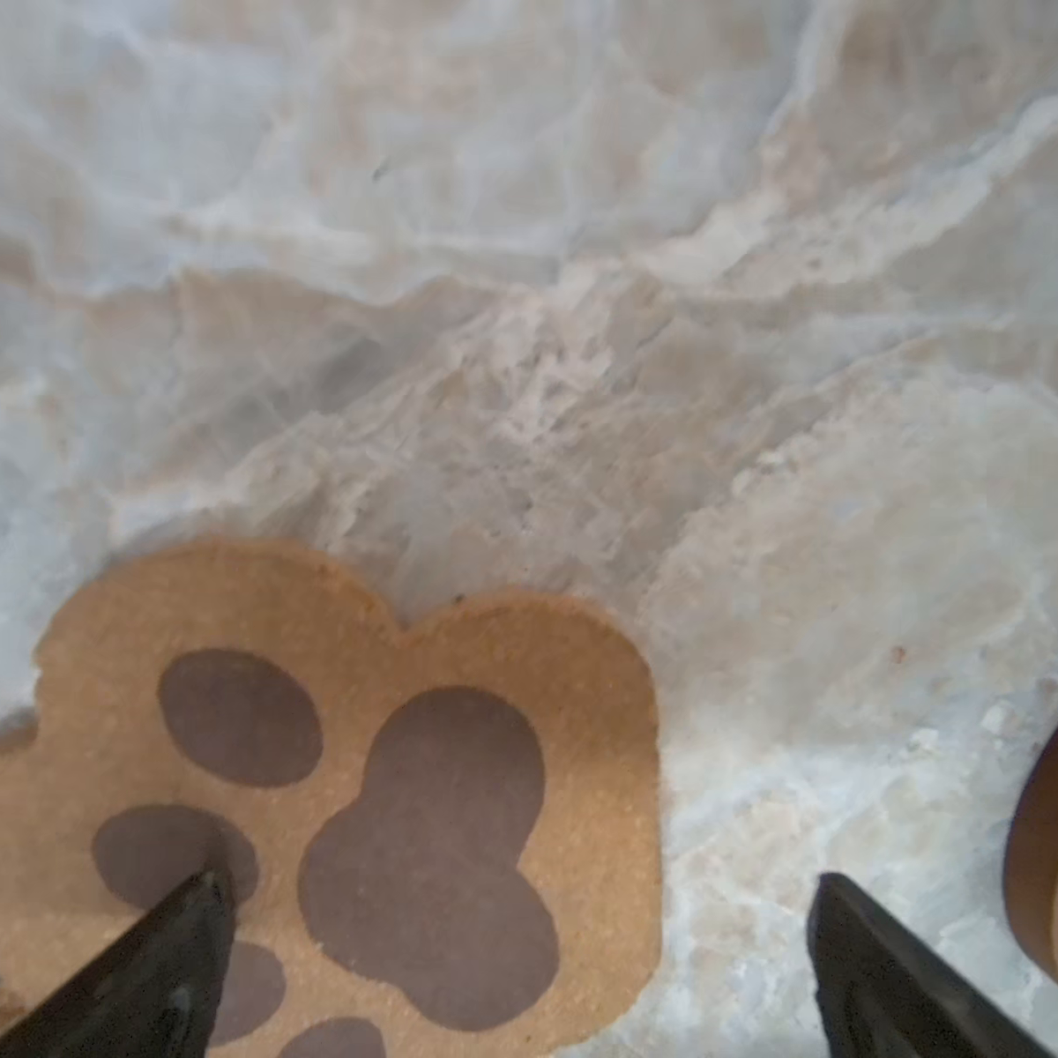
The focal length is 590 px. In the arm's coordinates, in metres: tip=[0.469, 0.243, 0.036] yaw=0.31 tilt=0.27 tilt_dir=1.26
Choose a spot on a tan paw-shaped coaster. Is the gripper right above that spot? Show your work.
Tan paw-shaped coaster: pixel (420, 777)
Spot straight below the gripper: (488, 862)
Offset right in the picture ≈ -0.011 m
Offset up in the picture ≈ 0.017 m
Picture right, in the arm's axes = (cos(yaw), sin(yaw)) = (cos(0.31), sin(0.31)) = (0.952, 0.305)
Picture up, in the arm's axes = (-sin(yaw), cos(yaw)) = (-0.305, 0.952)
Move = offset right × picture right + offset up × picture up = -0.011 × (0.952, 0.305) + 0.017 × (-0.305, 0.952) = (-0.016, 0.013) m
Target = tip + move = (0.469, 0.243) + (-0.016, 0.013) = (0.453, 0.256) m
Length of the move = √((-0.016)² + 0.013²) = 0.021 m
Lined up (within 0.02 m)? 0.021 ≥ 0.02, so no
